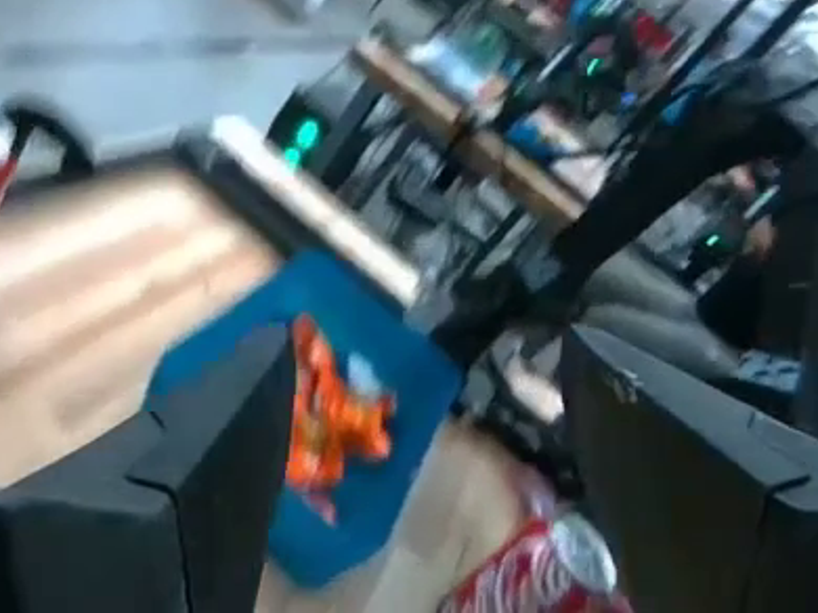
[request] How far off is the blue tray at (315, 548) from the fingertips in each gripper direction, in cm? No need to be exact. Just the number. Count right and down and forward as positive.
[reply] [-5, 27, 24]
